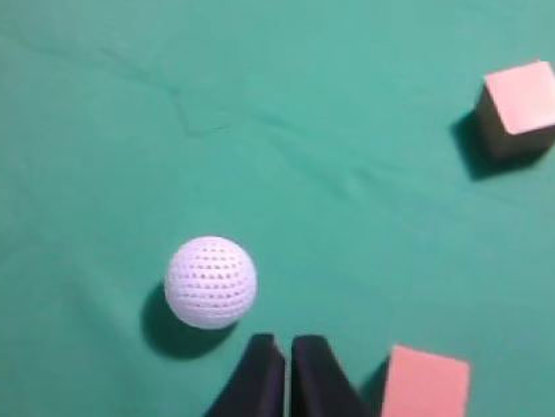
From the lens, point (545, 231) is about 12 in away.
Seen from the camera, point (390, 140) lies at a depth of 13 in.
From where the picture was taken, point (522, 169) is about 13 in away.
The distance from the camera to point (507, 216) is 12 in.
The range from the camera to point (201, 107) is 14 in.
